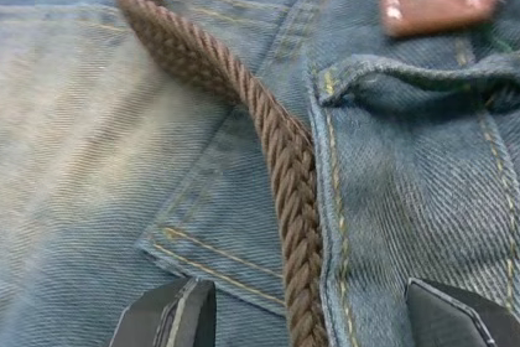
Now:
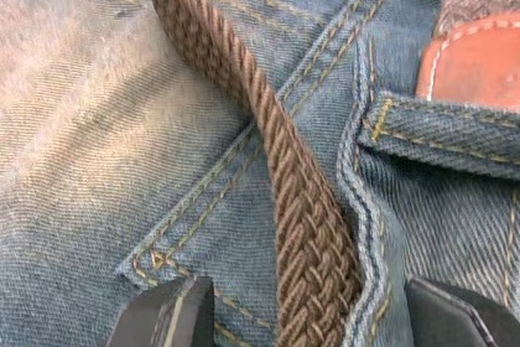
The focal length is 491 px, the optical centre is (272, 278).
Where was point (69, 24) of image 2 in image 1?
[72, 61]
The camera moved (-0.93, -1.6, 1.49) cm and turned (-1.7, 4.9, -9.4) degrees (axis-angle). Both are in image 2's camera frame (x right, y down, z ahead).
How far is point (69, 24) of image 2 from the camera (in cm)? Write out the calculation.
Match in image 1: (72, 61)
Lens distortion: small
With the camera's turn undone = (72, 61) rotated by (1.7, -4.9, 9.4) degrees = (60, 0)
Shift in y = 0 - 24 = -24 px
Pixels from centre = 0 - 278 = -278 px
Depth = (focal length * move down - pixels from centre * move ahead) / shift = (491 * (-1.6) - (-278) * 1.49) / (-24) = (-785.6 - (-414.22)) / (-24) = -371.38 / (-24) = 15.5 cm
